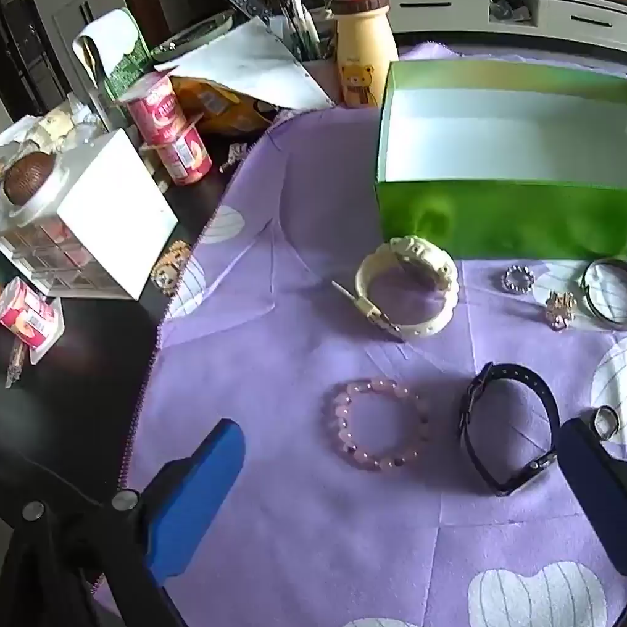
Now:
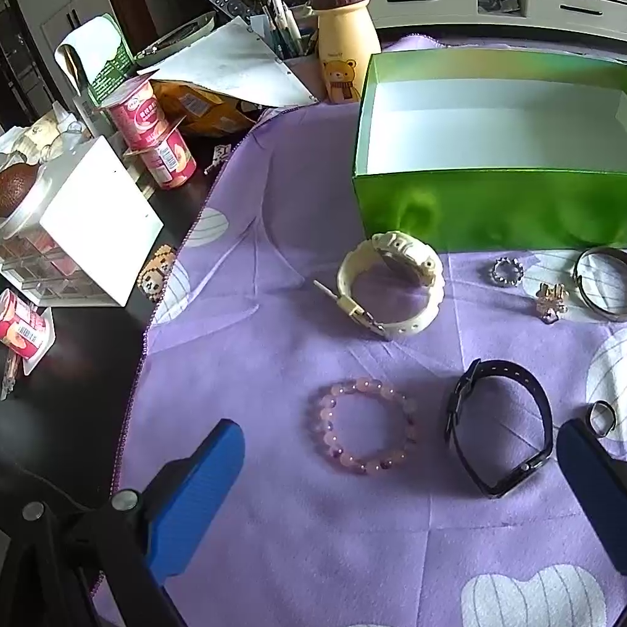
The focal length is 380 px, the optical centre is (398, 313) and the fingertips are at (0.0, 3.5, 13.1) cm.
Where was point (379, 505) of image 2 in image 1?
[391, 501]
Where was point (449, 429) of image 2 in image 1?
[461, 428]
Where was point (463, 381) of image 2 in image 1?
[476, 382]
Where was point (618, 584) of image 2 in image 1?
[618, 583]
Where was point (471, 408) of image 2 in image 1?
[482, 409]
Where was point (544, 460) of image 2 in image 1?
[551, 459]
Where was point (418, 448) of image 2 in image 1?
[430, 447]
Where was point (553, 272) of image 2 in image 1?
[562, 281]
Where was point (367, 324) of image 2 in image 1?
[384, 326]
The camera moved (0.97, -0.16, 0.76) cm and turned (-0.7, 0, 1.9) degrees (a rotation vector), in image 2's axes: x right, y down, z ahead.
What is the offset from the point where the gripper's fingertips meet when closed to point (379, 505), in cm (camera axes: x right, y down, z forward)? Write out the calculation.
Match in image 1: (391, 501)
Lens distortion: too large to triangulate
Depth ≈ 18.1 cm
Right of the camera ≈ -1.0 cm
Down from the camera ≈ 10.1 cm
From the fingertips = (right, down, depth) - fingertips = (-1.0, 10.1, 18.1) - (0.0, 3.5, 13.1) = (-1.0, 6.6, 5.0) cm
Is that point where the fingertips would close? no
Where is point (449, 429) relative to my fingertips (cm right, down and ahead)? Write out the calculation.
Match in image 1: (461, 428)
Lens distortion: too large to triangulate
Depth ≈ 19.4 cm
Right of the camera ≈ 2.7 cm
Down from the camera ≈ 6.2 cm
From the fingertips = (right, down, depth) - fingertips = (2.7, 6.2, 19.4) - (0.0, 3.5, 13.1) = (2.7, 2.7, 6.3) cm
Is that point where the fingertips would close? no
